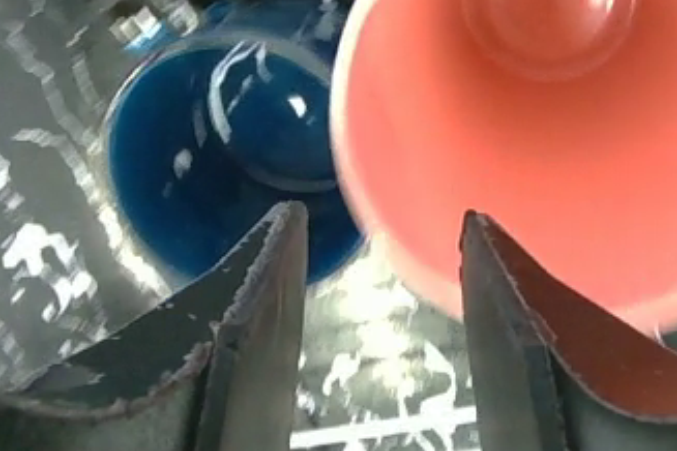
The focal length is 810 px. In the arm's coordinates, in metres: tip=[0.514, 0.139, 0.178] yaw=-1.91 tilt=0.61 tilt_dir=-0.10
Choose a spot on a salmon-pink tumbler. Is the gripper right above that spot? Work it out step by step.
Salmon-pink tumbler: pixel (578, 85)
Spot straight below the gripper: (386, 214)
Error right in the picture ~ 0.043 m
Error up in the picture ~ 0.001 m
Picture right, in the arm's axes = (cos(yaw), sin(yaw)) = (cos(-1.91), sin(-1.91)) = (-0.333, -0.943)
Picture up, in the arm's axes = (-sin(yaw), cos(yaw)) = (0.943, -0.333)
Move = error right * picture right + error up * picture up = 0.043 * (-0.333, -0.943) + 0.001 * (0.943, -0.333) = (-0.013, -0.041) m
Goal = tip + move = (0.514, 0.139) + (-0.013, -0.041) = (0.501, 0.098) m
Distance to move = sqrt((-0.013)**2 + (-0.041)**2) = 0.043 m
Lined up (within 0.02 m)? 0.043 >= 0.02, so no
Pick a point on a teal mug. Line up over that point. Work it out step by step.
Teal mug: pixel (218, 158)
Spot straight below the gripper: (386, 214)
Error right in the picture ~ -0.088 m
Error up in the picture ~ -0.039 m (measured in the arm's xy plane; from this camera angle, the point appears above the landing spot)
Picture right, in the arm's axes = (cos(yaw), sin(yaw)) = (cos(-1.91), sin(-1.91)) = (-0.333, -0.943)
Picture up, in the arm's axes = (-sin(yaw), cos(yaw)) = (0.943, -0.333)
Move = error right * picture right + error up * picture up = -0.088 * (-0.333, -0.943) + (-0.039) * (0.943, -0.333) = (-0.007, 0.096) m
Goal = tip + move = (0.514, 0.139) + (-0.007, 0.096) = (0.507, 0.235) m
Distance to move = sqrt((-0.007)**2 + 0.096**2) = 0.096 m
Lined up before moving (within 0.02 m)? 0.096 >= 0.02, so no
